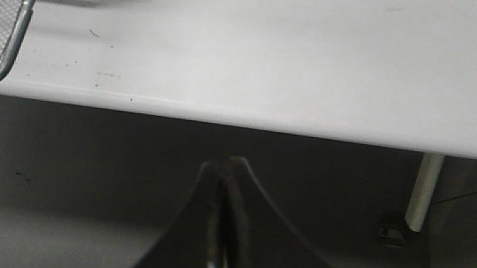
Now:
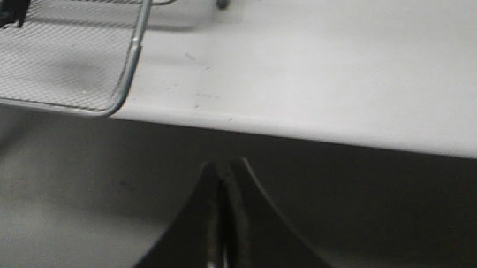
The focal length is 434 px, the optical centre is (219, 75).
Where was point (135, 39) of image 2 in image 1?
[25, 3]
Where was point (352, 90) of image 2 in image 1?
[255, 77]
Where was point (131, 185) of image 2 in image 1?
[27, 175]
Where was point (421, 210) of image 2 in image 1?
[315, 200]
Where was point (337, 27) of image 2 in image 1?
[246, 16]
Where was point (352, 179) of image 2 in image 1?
[254, 172]
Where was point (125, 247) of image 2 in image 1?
[17, 240]
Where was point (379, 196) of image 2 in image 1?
[278, 188]
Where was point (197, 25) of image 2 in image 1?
[104, 1]
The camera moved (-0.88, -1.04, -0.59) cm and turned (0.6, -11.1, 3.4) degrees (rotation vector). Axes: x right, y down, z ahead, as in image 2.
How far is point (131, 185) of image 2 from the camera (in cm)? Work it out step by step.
Same point in image 1: (27, 175)
Lens distortion: small
Corrected for the turn = (27, 175) rotated by (-0.6, 11.1, -3.4) degrees = (126, 182)
Shift in x = 126 − 131 = -5 px, too small to triangulate
Depth by eye ≈ 117.1 cm
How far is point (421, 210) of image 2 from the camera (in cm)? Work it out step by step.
Same point in image 1: (315, 200)
Lens distortion: small
Corrected for the turn = (315, 200) rotated by (-0.6, 11.1, -3.4) degrees = (417, 205)
Shift in y = 205 − 210 = -5 px, too small to triangulate
Depth by eye ≈ 99.5 cm
